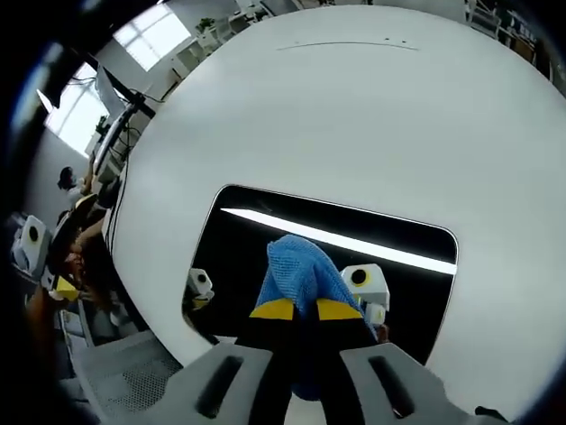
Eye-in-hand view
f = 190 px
Operator: depth from camera for the point at (x=305, y=302)
Use centimeters.
Robot: 9.2 cm
Operator: depth from camera for the point at (x=295, y=83)
Use centimeters.
Robot: 22.6 cm
Operator: depth from camera for the point at (x=364, y=107)
Use centimeters.
Robot: 17.2 cm
Operator: depth from camera for the point at (x=403, y=127)
Use centimeters.
Robot: 14.8 cm
Operator: depth from camera for the point at (x=426, y=77)
Use centimeters.
Robot: 15.7 cm
Operator: depth from camera for the point at (x=295, y=191)
Use centimeters.
Robot: 16.4 cm
Operator: Report the depth value at the point at (x=374, y=143). Use centimeters.
Robot: 15.4 cm
Operator: If I drew a straight line from the point at (x=374, y=143) to the point at (x=403, y=127), how long would it be, in centimeters?
Robot: 4.0 cm
